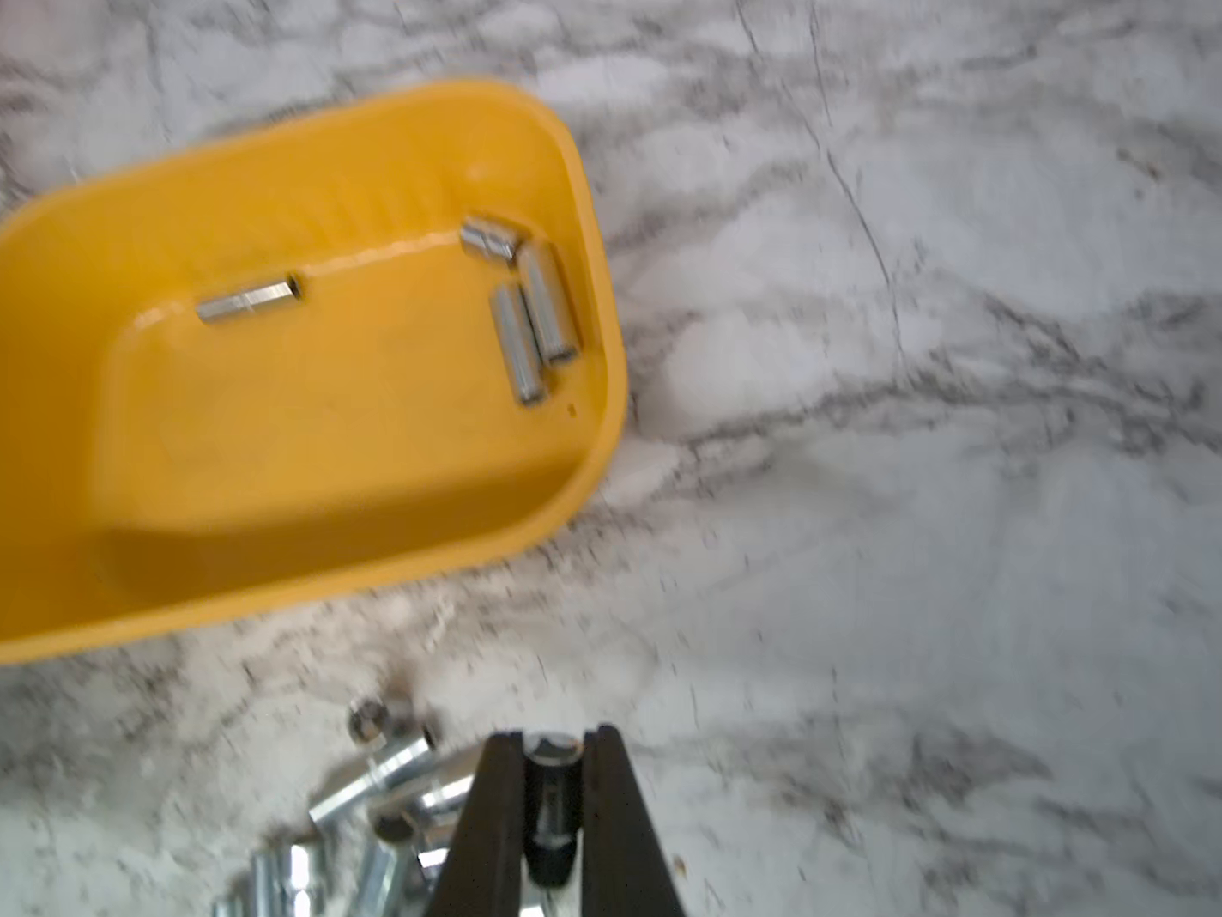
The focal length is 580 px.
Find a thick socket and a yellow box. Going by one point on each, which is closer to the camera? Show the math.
Thick socket: at (396, 762), depth ≈ 20.2 cm
Yellow box: at (161, 471), depth ≈ 25.5 cm
Comparison: 20.2 < 25.5
Closer: thick socket
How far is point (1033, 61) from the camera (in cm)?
26.1
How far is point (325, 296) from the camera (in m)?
0.265
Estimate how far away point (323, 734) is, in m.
0.216
